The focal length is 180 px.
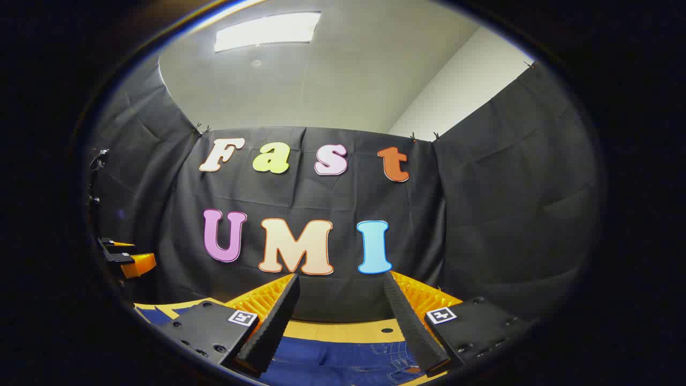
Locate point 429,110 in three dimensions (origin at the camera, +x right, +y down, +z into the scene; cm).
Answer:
(97.7, -112.7, 154.0)

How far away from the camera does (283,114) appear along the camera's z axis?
7.041 ft

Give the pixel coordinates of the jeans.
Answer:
(332,359)

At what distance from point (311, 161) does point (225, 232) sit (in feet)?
2.084

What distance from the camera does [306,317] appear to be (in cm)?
60.9

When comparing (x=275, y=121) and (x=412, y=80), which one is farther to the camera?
(x=275, y=121)

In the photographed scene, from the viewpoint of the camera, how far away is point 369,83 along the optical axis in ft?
5.515

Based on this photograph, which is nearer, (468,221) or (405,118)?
(468,221)

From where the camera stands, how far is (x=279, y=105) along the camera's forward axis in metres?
1.955

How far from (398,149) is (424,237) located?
2.153ft

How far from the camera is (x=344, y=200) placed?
85.2 cm

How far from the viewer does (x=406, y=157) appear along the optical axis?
1.044 metres

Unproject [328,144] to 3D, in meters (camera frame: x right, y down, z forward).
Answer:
(-0.094, -0.366, 1.001)

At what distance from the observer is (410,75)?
1498mm

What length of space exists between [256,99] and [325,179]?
200.0 cm

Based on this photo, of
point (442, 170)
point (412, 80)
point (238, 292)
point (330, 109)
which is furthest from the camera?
point (330, 109)

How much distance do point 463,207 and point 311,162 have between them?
915 millimetres

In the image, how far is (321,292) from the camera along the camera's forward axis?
660 mm
